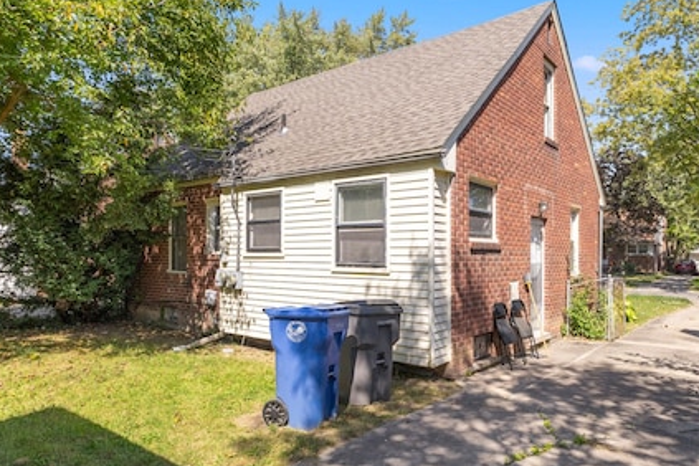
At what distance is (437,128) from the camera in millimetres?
7830

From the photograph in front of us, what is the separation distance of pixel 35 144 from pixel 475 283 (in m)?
9.99

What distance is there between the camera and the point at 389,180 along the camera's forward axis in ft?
26.1

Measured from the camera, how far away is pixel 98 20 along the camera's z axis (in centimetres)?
784

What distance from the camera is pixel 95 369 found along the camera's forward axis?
8296 mm

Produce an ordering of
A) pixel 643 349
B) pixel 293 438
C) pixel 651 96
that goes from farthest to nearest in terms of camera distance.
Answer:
pixel 651 96 > pixel 643 349 > pixel 293 438

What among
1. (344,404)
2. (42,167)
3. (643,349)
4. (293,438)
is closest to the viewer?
(293,438)

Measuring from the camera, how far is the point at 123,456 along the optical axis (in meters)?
4.81

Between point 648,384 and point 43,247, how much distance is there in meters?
12.1

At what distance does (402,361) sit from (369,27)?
1432 inches

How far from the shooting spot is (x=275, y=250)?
10.0 m

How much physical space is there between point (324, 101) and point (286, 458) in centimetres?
894

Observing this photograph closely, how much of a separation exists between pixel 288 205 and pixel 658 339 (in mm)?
8918

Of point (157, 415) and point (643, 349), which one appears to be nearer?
point (157, 415)

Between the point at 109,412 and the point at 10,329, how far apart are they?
809cm

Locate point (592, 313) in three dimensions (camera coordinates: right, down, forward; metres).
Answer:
(5.79, 1.91, 11.71)

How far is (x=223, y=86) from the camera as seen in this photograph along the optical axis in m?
11.5

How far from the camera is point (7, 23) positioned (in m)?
7.37

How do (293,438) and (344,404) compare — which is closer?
(293,438)

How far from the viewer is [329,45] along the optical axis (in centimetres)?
3772

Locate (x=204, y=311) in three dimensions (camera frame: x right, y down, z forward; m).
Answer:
(-3.28, 1.79, 11.56)

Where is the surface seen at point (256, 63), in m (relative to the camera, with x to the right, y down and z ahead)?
(-5.92, -10.92, 33.44)
